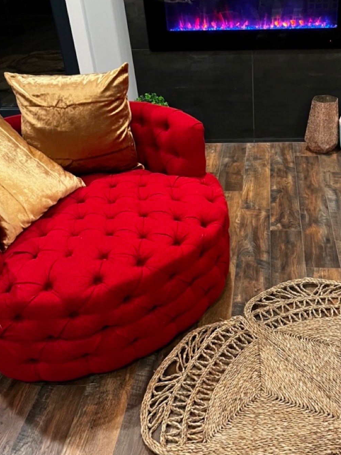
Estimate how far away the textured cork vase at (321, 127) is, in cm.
340.0
